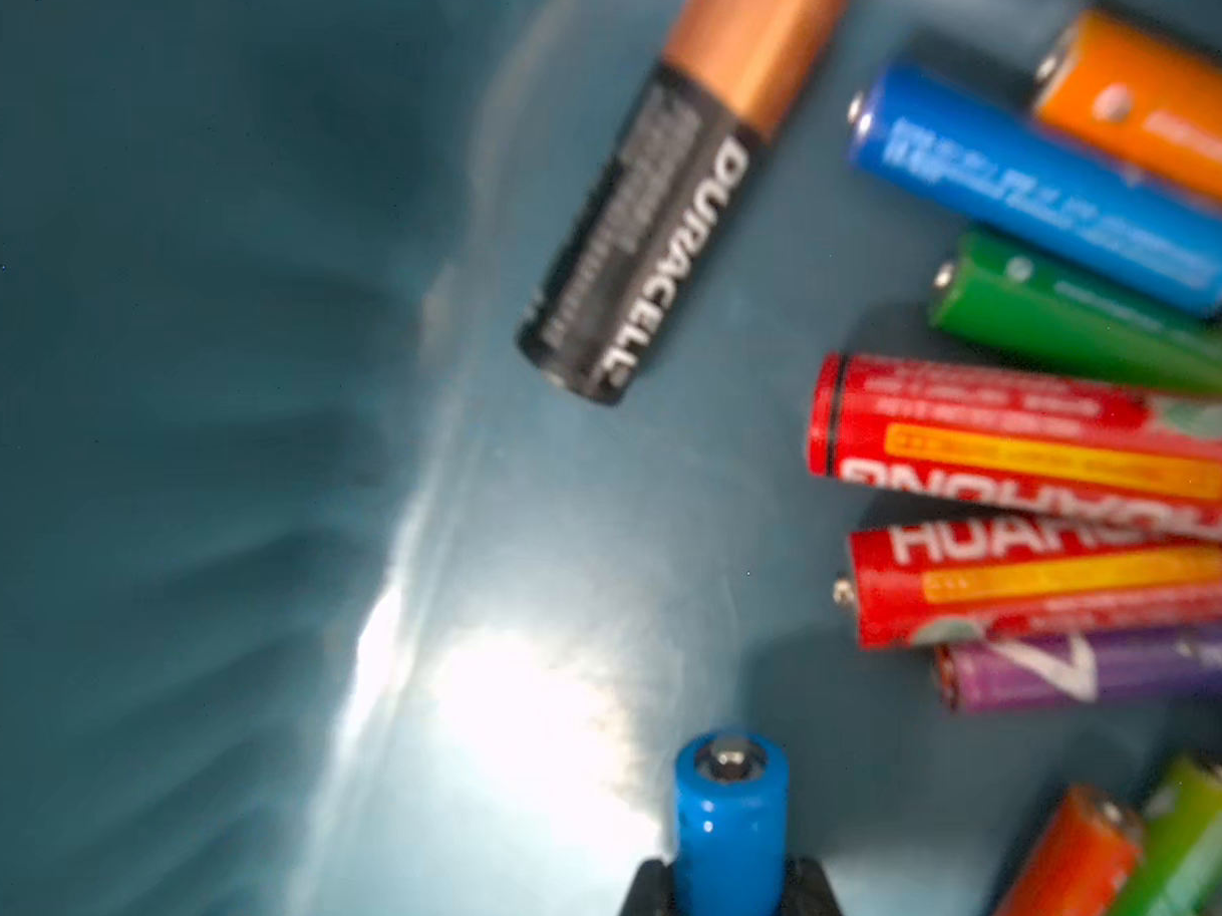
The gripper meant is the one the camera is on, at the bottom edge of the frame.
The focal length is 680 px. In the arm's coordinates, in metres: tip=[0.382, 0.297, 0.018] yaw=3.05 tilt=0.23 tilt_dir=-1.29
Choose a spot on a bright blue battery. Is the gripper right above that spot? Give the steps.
Bright blue battery: pixel (731, 798)
Where the gripper would land: (713, 900)
Gap right in the picture ~ 0.003 m
Gap up in the picture ~ 0.023 m
Picture right, in the arm's axes = (cos(yaw), sin(yaw)) = (cos(3.05), sin(3.05)) = (-0.996, 0.091)
Picture up, in the arm's axes = (-sin(yaw), cos(yaw)) = (-0.091, -0.996)
Move = gap right * picture right + gap up * picture up = 0.003 * (-0.996, 0.091) + 0.023 * (-0.091, -0.996) = (-0.005, -0.023) m
Goal = tip + move = (0.382, 0.297) + (-0.005, -0.023) = (0.377, 0.274) m
Length of the move = sqrt((-0.005)**2 + (-0.023)**2) = 0.024 m
Lined up (within 0.02 m)? 0.024 >= 0.02, so no
